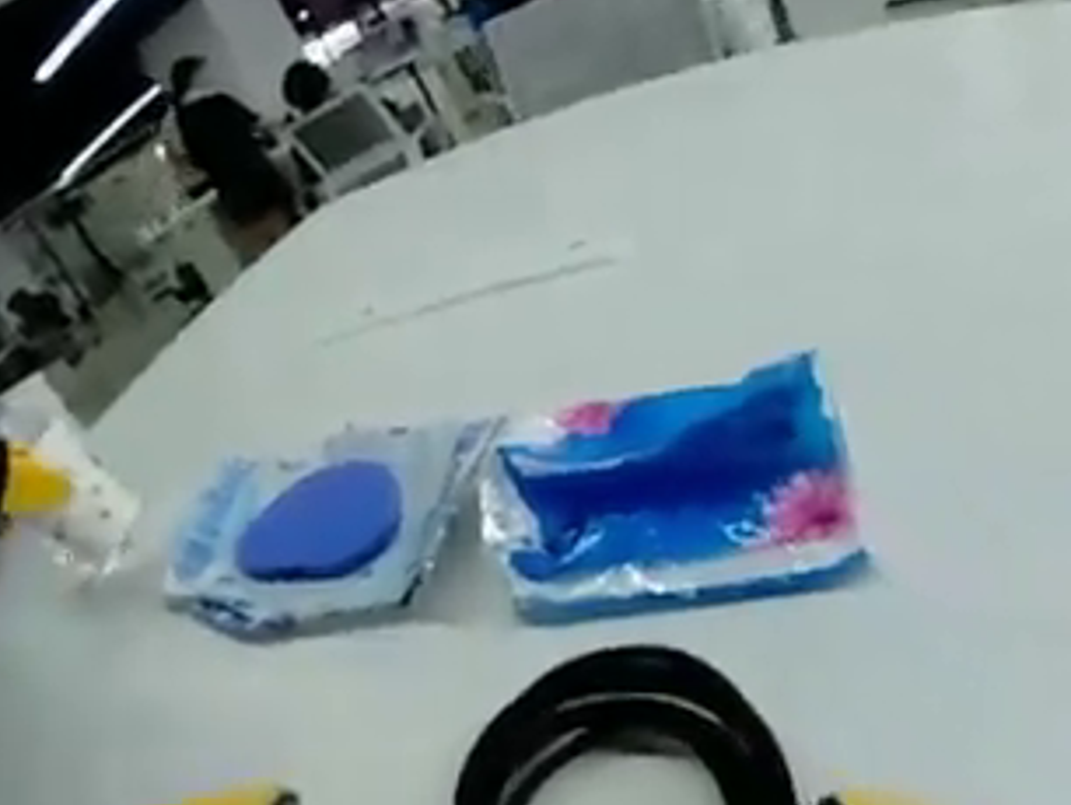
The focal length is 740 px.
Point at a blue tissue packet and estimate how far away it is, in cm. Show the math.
Location: (694, 495)
Endpoints: (491, 543), (846, 462)
Size in pixels = √((846 - 491)² + (543 - 462)²) = 364 px
Real size ≈ 13.3 cm
Depth = focal length · real size / size in pixels = 740 · 13.3 / 364 = 27.0 cm
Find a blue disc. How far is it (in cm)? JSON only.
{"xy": [334, 519], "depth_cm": 35.6}
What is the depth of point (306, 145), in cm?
272.0
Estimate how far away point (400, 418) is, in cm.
43.6
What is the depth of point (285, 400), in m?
0.548
